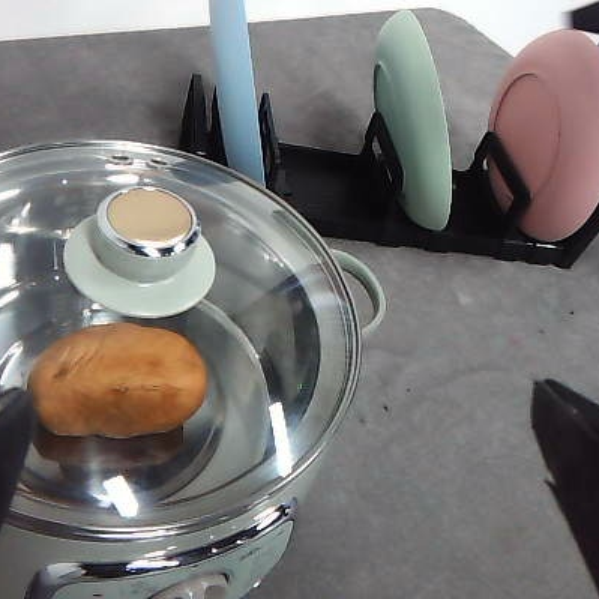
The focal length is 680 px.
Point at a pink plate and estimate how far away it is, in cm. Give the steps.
Position in the image: (554, 104)
Endpoints: (532, 43), (586, 219)
Apparent span = √((586 − 532)² + (219 − 43)²) = 184 px
Real span ≈ 17.3 cm
Depth = focal length × real span / apparent span = 680 × 17.3 / 184 = 63.9 cm
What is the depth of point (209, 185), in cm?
43.2
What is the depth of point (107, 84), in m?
0.724
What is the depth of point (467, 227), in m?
0.688
